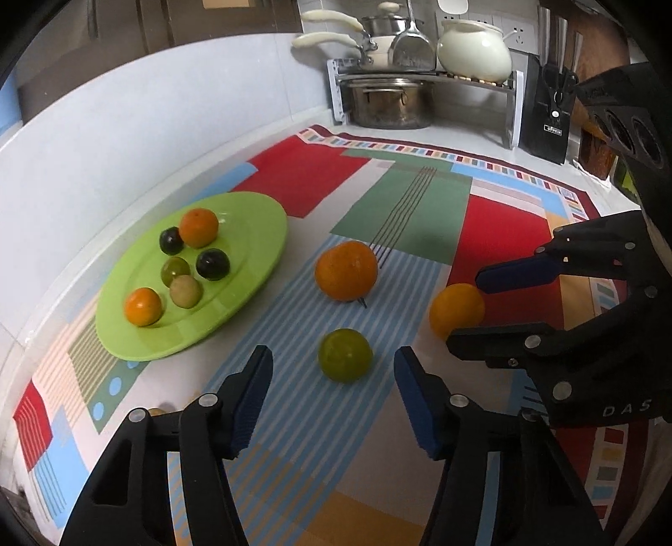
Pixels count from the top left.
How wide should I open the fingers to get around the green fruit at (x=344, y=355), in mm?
Somewhere near 27 mm.

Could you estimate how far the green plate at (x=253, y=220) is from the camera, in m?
The green plate at (x=253, y=220) sits about 0.24 m away.

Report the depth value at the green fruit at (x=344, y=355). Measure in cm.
Around 12 cm.

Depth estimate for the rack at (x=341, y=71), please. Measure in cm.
42 cm from the camera.

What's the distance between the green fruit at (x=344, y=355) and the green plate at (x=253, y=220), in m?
Just about 0.17 m.

